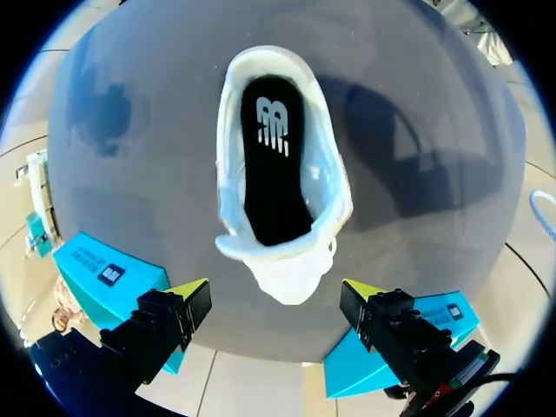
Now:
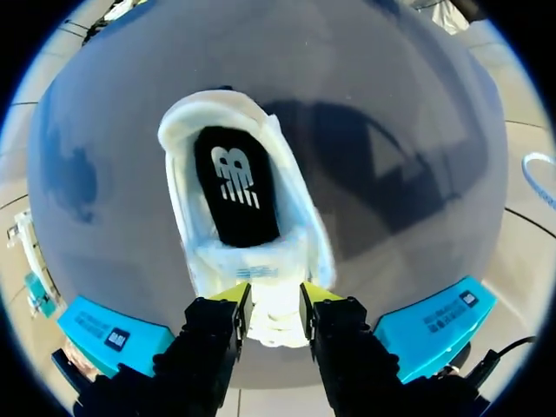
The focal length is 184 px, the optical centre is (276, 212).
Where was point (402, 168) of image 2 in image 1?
[420, 160]
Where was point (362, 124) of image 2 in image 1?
[390, 112]
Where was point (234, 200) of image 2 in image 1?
[267, 144]
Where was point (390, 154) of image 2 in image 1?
[409, 145]
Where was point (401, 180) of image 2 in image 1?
[418, 169]
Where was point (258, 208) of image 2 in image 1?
[287, 155]
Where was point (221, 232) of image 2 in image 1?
[247, 170]
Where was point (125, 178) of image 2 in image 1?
[162, 118]
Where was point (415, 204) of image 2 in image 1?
[426, 196]
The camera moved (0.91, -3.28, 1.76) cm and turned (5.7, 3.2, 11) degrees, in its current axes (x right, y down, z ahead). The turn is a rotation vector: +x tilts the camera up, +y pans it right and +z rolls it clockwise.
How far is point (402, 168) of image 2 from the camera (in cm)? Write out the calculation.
Match in image 1: (420, 160)
Lens distortion: too large to triangulate
Estimated depth ~ 19.2 cm
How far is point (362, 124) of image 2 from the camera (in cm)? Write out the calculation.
Match in image 1: (390, 112)
Lens distortion: too large to triangulate
Estimated depth ~ 17.6 cm
